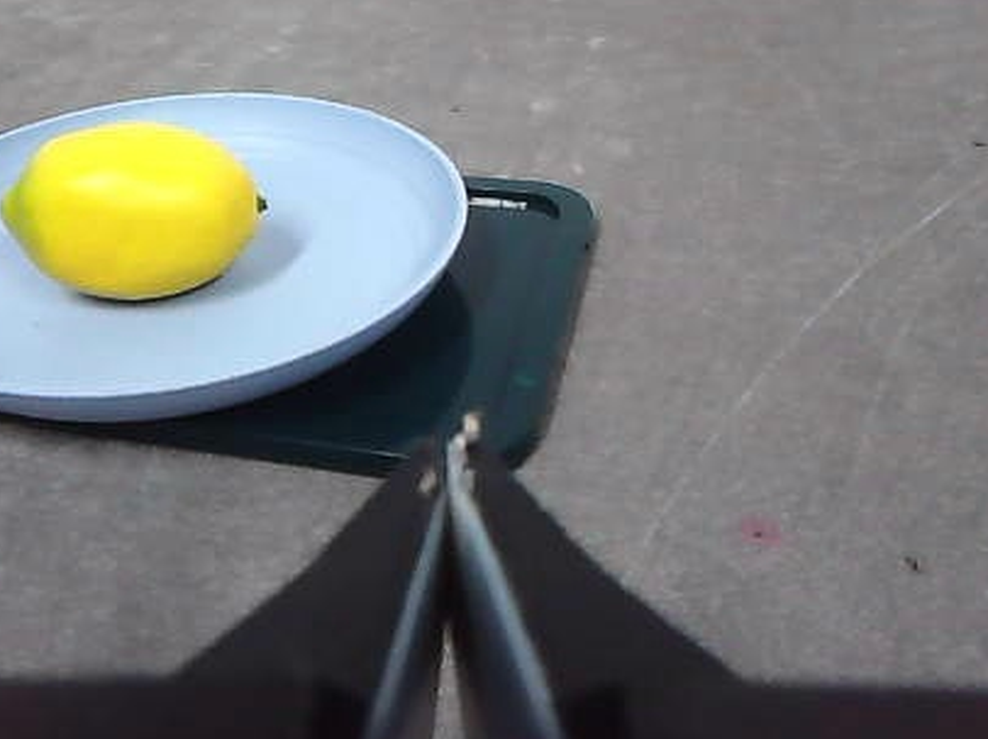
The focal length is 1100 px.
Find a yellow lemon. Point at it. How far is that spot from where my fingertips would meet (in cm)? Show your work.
Where the fingertips would meet: pixel (457, 519), depth ≈ 12.3 cm
Yellow lemon: pixel (132, 208), depth ≈ 33.4 cm
Forward = object depth - fingertip depth = 33.4 - 12.3 = 21.1 cm
Right of the fingertips ≈ -9.7 cm
Down from the fingertips ≈ -4.4 cm
Distance = √(forward² + right² + down²) = √(21.1² + (-9.7)² + (-4.4)²) = 23.6 cm
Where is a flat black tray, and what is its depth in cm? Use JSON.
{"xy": [503, 335], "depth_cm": 35.1}
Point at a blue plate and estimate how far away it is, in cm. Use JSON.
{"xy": [359, 223], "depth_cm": 39.5}
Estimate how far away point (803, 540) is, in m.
0.28
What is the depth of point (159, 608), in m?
0.27
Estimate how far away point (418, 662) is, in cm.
9.9
